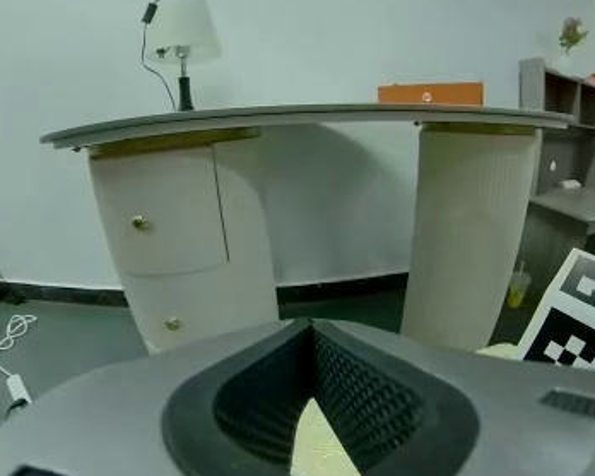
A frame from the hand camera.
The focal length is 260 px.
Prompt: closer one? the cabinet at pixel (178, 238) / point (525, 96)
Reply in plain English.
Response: The cabinet at pixel (178, 238) is closer to the camera.

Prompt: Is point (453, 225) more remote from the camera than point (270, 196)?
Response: No.

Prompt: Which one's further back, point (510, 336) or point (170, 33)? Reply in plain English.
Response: It would be point (510, 336).

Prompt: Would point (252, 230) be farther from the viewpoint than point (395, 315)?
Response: No.

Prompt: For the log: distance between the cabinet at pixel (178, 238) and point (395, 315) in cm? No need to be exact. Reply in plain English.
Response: Looks like 88 centimetres.

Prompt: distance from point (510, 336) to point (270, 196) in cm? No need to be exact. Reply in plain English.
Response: About 103 centimetres, straight-line.

